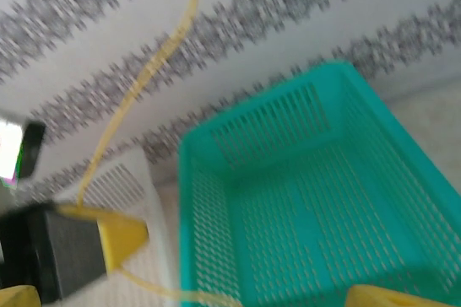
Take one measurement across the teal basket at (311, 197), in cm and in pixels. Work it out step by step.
True span ≈ 26.1 cm
Edge pixels: (181, 280), (432, 165)
Apparent span = √((432 - 181)² + (280 - 165)²) = 276 px
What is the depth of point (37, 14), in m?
0.451
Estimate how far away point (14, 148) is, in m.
0.201
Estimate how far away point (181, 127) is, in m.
0.582
